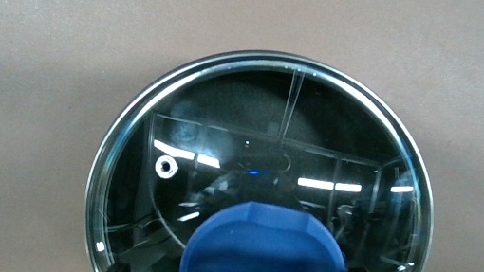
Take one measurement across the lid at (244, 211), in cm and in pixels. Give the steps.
Physical size ≈ 17.2 cm
Endpoints: (86, 211), (432, 211)
Apparent size = 432 - 86 = 346 px
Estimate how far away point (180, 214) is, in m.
0.206
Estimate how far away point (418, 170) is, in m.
0.183
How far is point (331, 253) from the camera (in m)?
0.132
